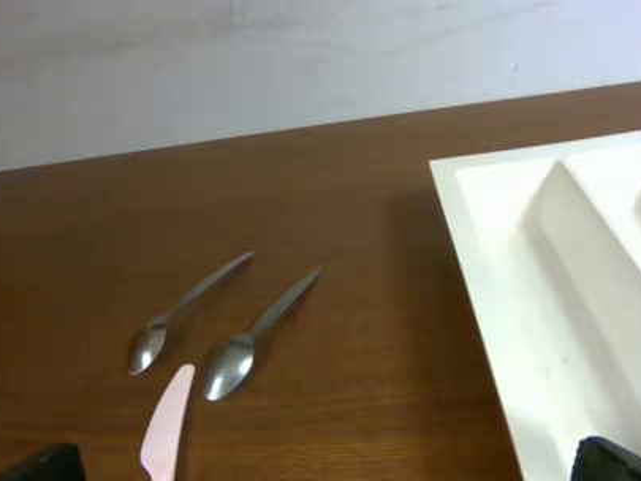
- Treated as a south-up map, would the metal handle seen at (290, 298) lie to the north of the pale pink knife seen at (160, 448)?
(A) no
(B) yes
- (A)
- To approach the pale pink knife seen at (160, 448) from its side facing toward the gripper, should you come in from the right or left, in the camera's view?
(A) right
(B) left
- (A)
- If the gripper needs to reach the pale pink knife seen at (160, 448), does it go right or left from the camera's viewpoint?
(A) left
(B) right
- (A)
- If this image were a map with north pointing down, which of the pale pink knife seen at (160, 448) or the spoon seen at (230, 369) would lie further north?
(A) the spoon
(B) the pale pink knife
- (B)
